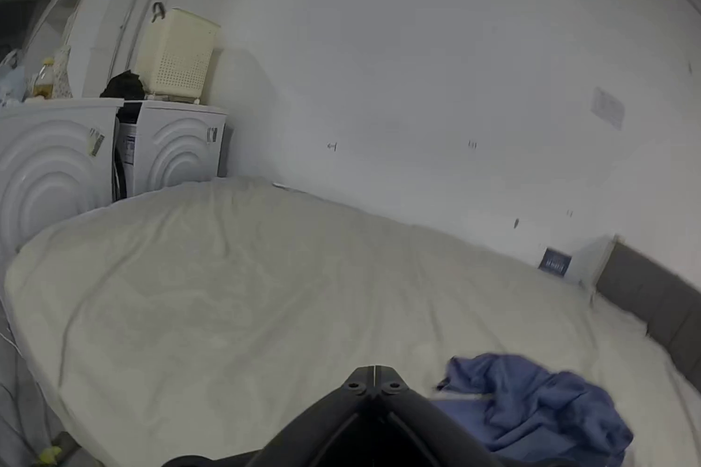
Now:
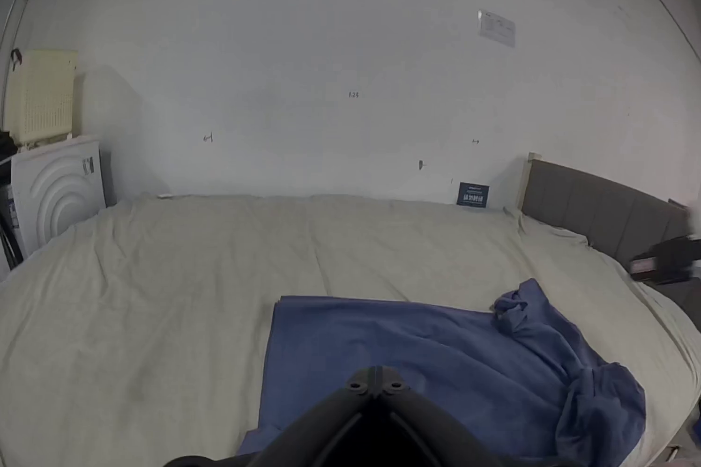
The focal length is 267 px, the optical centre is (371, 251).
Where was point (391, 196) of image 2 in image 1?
[482, 245]
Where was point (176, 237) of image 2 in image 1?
[296, 228]
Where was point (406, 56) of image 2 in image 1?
[525, 119]
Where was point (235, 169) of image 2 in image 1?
[349, 182]
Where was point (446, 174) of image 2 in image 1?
[536, 237]
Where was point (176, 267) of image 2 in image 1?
[300, 256]
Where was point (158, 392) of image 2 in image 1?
[283, 356]
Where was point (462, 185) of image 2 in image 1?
[548, 251]
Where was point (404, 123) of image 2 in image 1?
[510, 181]
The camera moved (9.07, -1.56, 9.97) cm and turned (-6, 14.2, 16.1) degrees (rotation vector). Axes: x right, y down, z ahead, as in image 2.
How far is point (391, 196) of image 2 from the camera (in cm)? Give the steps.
Same point in image 1: (482, 245)
Lens distortion: too large to triangulate
Estimated depth ≈ 122.3 cm
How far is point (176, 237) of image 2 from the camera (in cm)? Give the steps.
Same point in image 1: (296, 228)
Lens distortion: too large to triangulate
Estimated depth ≈ 58.3 cm
